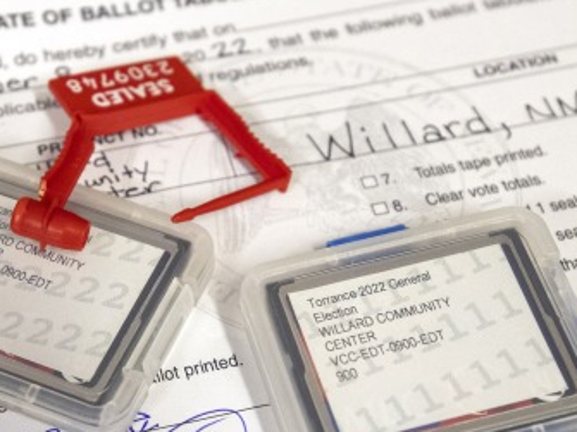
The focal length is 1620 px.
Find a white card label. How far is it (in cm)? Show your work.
Location: (424, 345)
Edges: (307, 351), (545, 338)
Span in the image = √((545 - 307)² + (351 - 338)²) = 238 px
Physical span ≈ 3.6 cm
Depth = focal length · physical span / span in the image = 1620 · 3.6 / 238 = 24.5 cm
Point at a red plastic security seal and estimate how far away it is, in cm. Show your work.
Location: (128, 112)
Edges: (18, 202), (235, 112)
Span in the image = √((235 - 18)² + (202 - 112)²) = 235 px
Physical span ≈ 3.9 cm
Depth = focal length · physical span / span in the image = 1620 · 3.9 / 235 = 26.9 cm
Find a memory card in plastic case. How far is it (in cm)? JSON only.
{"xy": [429, 357], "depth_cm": 24.2}
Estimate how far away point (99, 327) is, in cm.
24.2
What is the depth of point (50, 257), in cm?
24.9
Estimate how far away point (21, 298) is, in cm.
24.4
